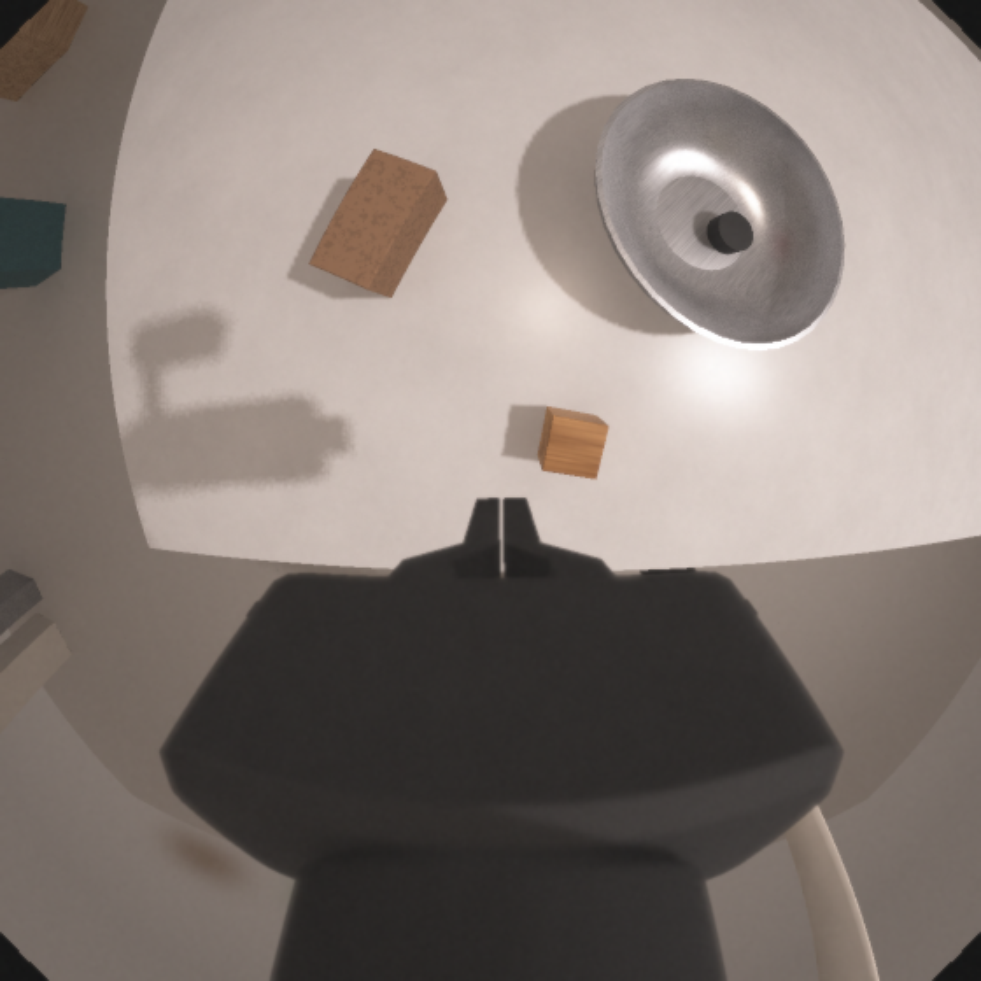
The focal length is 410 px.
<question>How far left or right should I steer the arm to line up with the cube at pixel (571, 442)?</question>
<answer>The left/right displacement of the cube at pixel (571, 442) relative to the tool tip is 1.5 in right.</answer>
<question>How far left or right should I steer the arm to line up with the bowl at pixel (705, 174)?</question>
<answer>The left/right displacement of the bowl at pixel (705, 174) relative to the tool tip is 5.2 in right.</answer>
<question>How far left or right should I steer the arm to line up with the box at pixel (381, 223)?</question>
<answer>The left/right displacement of the box at pixel (381, 223) relative to the tool tip is 2.3 in left.</answer>
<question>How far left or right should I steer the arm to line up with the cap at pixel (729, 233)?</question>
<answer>The left/right displacement of the cap at pixel (729, 233) relative to the tool tip is 5.4 in right.</answer>
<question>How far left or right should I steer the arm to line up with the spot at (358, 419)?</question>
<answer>The left/right displacement of the spot at (358, 419) relative to the tool tip is 3.6 in left.</answer>
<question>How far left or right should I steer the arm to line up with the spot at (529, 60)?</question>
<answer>The left/right displacement of the spot at (529, 60) relative to the tool tip is 0.7 in right.</answer>
